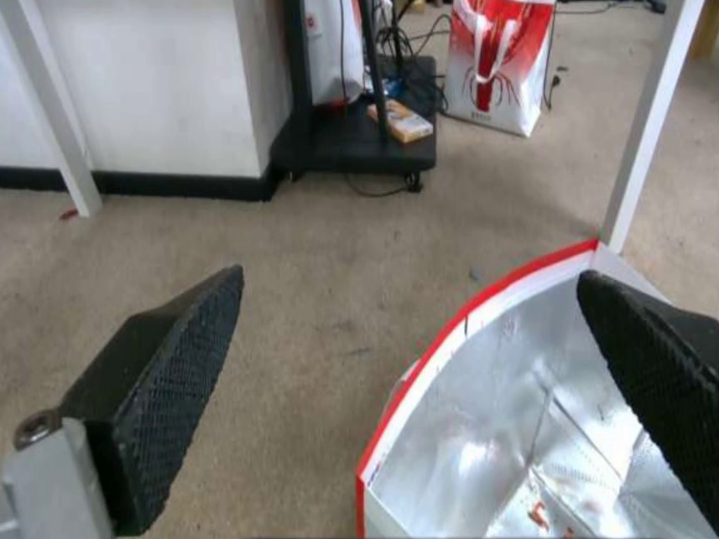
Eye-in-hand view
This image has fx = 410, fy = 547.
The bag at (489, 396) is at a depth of 36 cm.
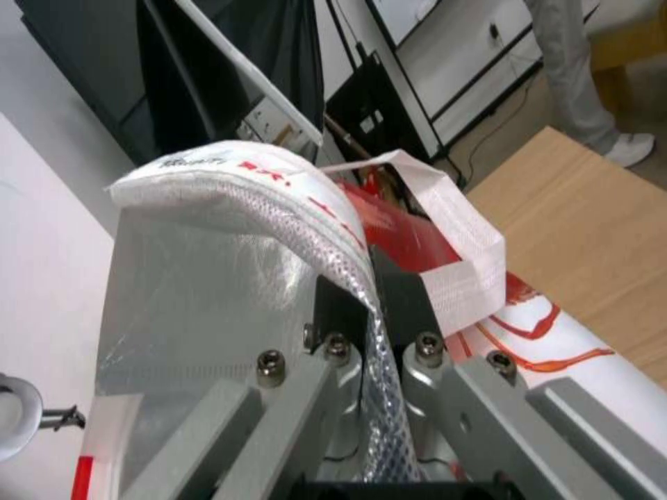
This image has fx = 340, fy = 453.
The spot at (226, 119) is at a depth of 109 cm.
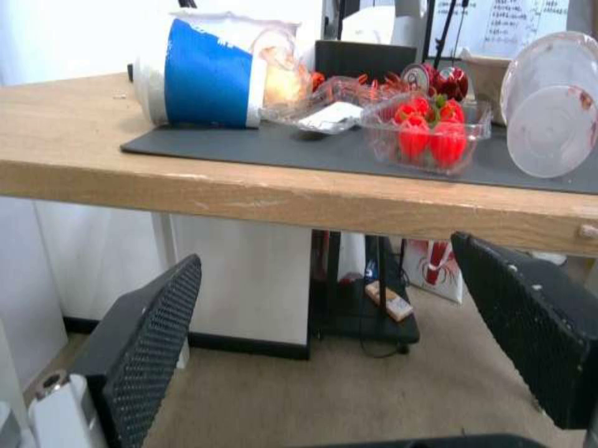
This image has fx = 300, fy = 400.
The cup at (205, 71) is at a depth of 28 cm.
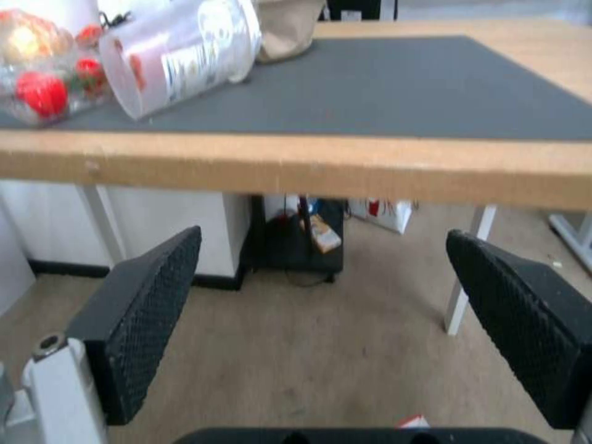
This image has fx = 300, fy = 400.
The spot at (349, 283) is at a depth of 117 cm.
